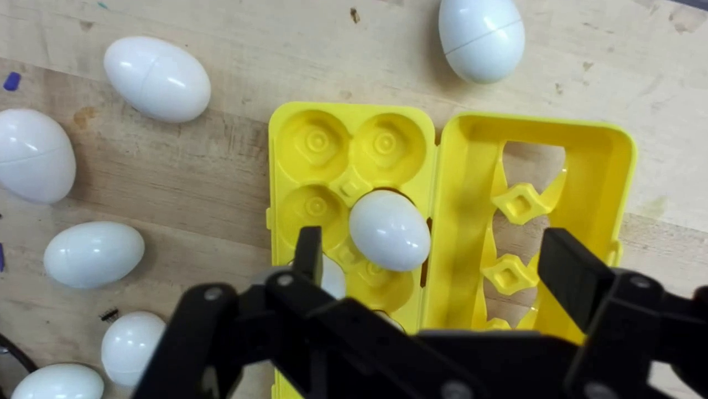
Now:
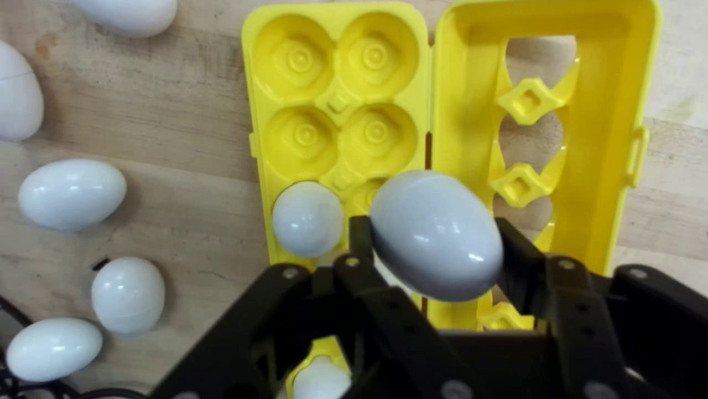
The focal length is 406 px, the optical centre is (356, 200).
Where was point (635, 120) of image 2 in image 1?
[612, 234]
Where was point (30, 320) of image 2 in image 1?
[35, 366]
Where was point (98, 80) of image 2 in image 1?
[128, 150]
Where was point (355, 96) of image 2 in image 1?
[366, 182]
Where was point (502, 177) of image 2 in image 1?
[493, 266]
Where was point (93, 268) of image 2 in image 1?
[102, 318]
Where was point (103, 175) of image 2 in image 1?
[125, 238]
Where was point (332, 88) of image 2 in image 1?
[345, 175]
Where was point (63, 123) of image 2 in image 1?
[91, 185]
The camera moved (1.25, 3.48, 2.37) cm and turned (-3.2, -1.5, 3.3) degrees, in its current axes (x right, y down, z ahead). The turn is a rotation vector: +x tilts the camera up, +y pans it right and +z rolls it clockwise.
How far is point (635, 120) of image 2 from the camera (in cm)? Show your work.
Same point in image 1: (612, 234)
Lens distortion: small
Corrected for the turn = (612, 234) rotated by (3.2, 1.5, -3.3) degrees = (627, 196)
Shift in y = 196 - 120 = 76 px
Pixels from centre = 196 - 200 = -4 px
Depth = (focal length * move down - pixels from centre * move ahead) / shift = (406 * 3.48 - (-4) * 2.37) / 76 = (1412.88 - (-9.48)) / 76 = 1422.36 / 76 = 18.7 cm
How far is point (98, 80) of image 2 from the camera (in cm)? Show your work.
Same point in image 1: (128, 150)
Lens distortion: small
Corrected for the turn = (128, 150) rotated by (3.2, 1.5, -3.3) degrees = (137, 141)
Shift in y = 141 - 80 = 61 px
Pixels from centre = 141 - 200 = -59 px
Depth = (focal length * move down - pixels from centre * move ahead) / shift = (406 * 3.48 - (-59) * 2.37) / 61 = (1412.88 - (-139.83)) / 61 = 1552.71 / 61 = 25.5 cm
